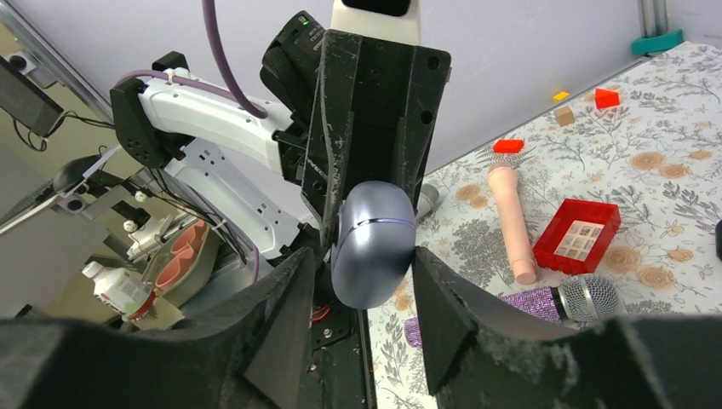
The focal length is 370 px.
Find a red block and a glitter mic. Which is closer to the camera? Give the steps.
Red block: pixel (507, 145), depth ≈ 69.4 cm
Glitter mic: pixel (582, 302), depth ≈ 37.3 cm
Compare the depths: 37.3 < 69.4
Answer: glitter mic
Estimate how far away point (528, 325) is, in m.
0.069
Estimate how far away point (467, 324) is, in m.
0.072
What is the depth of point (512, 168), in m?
0.595
